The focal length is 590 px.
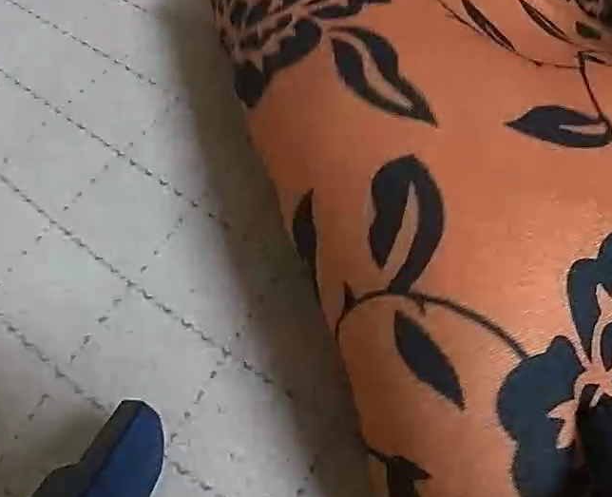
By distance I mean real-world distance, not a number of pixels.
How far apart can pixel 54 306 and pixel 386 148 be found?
10.1 cm

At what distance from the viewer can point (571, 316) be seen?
10.4 centimetres

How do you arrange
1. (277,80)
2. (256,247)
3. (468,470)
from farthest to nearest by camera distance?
(256,247) > (277,80) > (468,470)

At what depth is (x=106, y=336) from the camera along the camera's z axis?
15.2 cm

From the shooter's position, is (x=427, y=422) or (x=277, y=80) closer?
(x=427, y=422)

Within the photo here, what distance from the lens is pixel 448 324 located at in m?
0.105

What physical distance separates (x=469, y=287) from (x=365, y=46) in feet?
0.222

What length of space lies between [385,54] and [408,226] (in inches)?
1.87

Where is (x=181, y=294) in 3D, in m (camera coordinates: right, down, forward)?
(-0.035, 0.013, 0.163)

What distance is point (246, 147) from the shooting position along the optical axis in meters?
0.200

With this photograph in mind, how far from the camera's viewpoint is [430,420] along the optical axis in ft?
0.334

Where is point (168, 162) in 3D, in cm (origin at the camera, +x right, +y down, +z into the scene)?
(-4.6, -2.8, 19.2)

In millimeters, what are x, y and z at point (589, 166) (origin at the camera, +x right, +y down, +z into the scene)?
(64, -19, 120)

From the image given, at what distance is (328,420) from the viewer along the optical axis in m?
0.148

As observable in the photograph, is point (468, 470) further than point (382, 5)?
No

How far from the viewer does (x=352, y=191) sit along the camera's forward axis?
0.123 m

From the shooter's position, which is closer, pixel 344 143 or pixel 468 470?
pixel 468 470

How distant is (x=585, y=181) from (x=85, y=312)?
0.436ft

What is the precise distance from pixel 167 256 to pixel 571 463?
0.403ft

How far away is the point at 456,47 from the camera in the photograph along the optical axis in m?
0.138

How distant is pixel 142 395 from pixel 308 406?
0.143ft

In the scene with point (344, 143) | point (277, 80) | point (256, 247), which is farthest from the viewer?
point (256, 247)

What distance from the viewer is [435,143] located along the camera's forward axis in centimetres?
12.0
